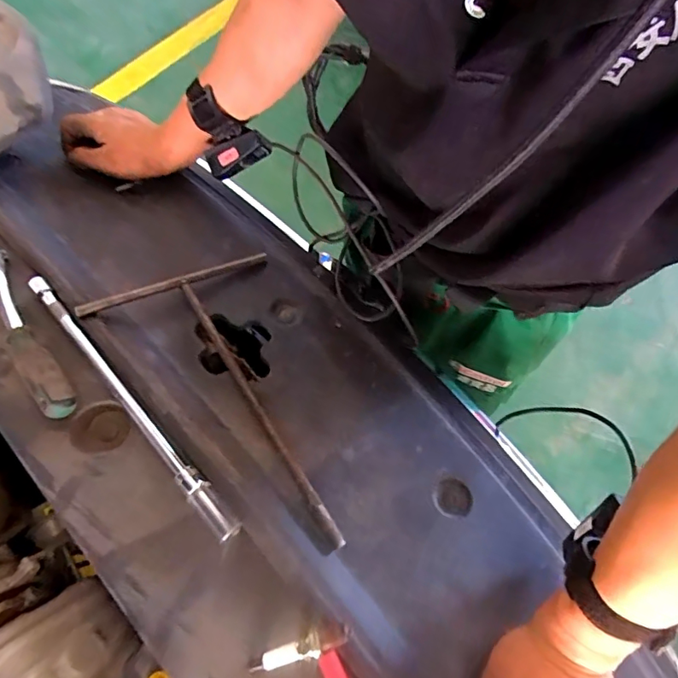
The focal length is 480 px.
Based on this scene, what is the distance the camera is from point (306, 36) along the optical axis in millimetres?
463

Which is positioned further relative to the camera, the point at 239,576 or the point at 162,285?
the point at 162,285

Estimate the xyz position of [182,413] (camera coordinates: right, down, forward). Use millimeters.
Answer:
(-134, 64, 416)

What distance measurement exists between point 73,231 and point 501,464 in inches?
19.89

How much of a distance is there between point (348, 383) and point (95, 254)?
0.301m

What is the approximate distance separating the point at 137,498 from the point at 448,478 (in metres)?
0.272

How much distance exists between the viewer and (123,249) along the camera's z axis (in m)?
0.526

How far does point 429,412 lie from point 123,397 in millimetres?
283

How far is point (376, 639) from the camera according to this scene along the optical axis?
364 mm

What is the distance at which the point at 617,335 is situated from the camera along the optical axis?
1.408m

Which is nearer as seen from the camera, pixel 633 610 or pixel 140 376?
pixel 633 610

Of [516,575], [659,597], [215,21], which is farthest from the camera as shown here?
[215,21]

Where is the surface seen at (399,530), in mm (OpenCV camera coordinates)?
(52, 166, 419)

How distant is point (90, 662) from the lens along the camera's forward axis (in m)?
0.475

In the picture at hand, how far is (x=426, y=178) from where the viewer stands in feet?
1.179

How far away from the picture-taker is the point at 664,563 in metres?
0.272

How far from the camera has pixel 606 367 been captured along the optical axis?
1391 millimetres

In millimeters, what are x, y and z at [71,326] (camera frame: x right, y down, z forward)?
(-241, -11, 436)

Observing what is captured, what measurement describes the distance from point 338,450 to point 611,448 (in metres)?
1.073

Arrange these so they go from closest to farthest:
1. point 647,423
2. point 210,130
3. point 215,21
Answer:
point 210,130, point 647,423, point 215,21

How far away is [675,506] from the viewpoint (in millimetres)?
261

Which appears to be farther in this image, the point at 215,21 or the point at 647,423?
the point at 215,21

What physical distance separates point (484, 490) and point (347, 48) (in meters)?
0.524
